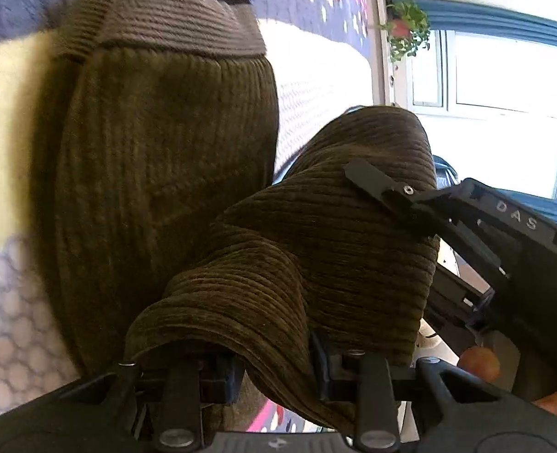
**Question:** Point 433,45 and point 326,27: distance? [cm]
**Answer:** 221.4cm

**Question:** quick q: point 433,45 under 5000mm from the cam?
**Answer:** yes

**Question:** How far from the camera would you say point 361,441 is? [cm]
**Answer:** 5.6cm

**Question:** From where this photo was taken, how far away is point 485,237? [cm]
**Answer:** 15.0cm

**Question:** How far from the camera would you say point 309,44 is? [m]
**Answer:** 0.488m

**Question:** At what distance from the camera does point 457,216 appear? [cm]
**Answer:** 15.1cm

